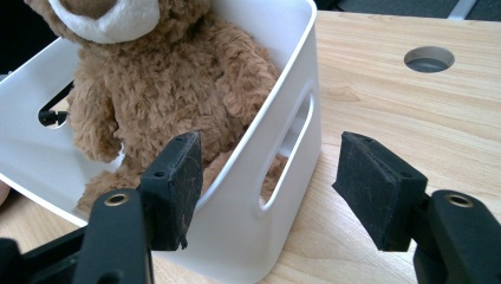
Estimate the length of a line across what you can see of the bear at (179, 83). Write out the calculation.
Actual span ≈ 18.7 cm
Edge pixels: (69, 103), (274, 66)
Span in pixels = √((274 - 69)² + (103 - 66)²) = 208 px
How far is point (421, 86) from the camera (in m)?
0.28
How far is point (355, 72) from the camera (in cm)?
31.9
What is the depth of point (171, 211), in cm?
7.2
